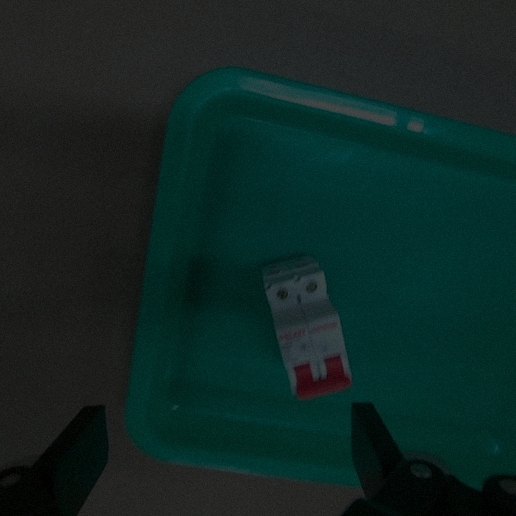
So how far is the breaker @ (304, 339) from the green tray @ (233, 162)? About 11.6 cm
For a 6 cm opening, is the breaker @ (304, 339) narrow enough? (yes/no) Yes
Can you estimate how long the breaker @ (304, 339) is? About 8.6 cm
